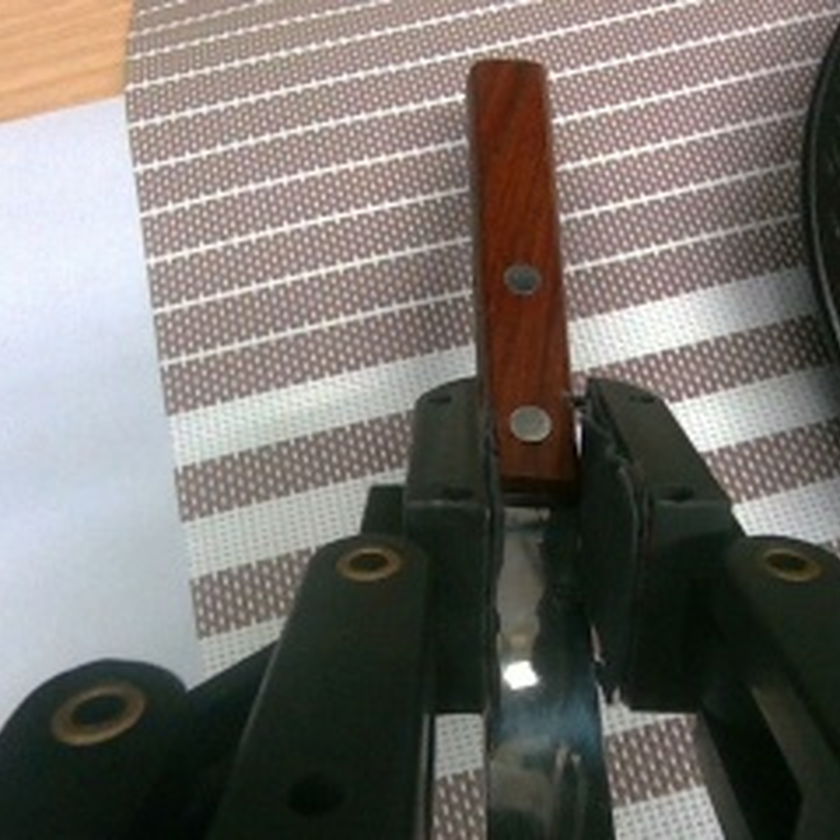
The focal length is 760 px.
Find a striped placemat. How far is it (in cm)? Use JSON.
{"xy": [295, 96], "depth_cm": 18.3}
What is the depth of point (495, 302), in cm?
10.6
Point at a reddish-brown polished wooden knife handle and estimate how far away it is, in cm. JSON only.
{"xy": [516, 222], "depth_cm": 11.6}
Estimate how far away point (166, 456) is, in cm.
15.3
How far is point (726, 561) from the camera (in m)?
0.071
